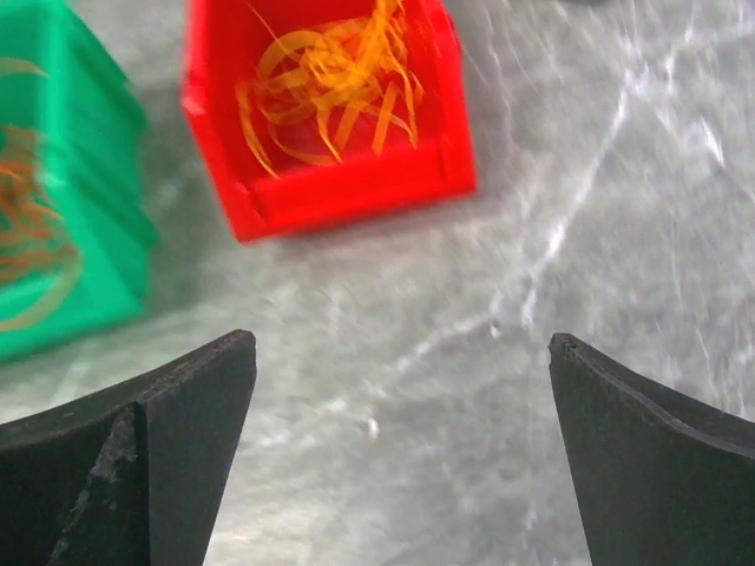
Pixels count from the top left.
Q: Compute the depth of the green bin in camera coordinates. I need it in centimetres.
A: About 22.5 centimetres.
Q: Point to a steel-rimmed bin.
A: No steel-rimmed bin in this image.
